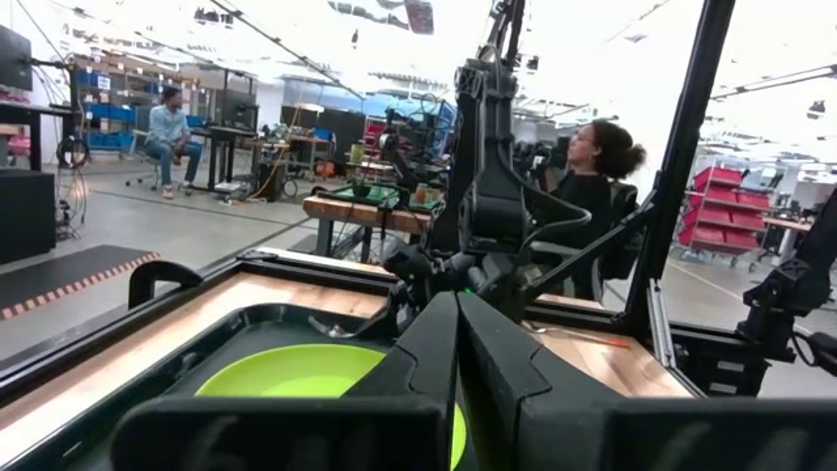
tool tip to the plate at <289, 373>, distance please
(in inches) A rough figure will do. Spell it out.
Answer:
Sixteen inches
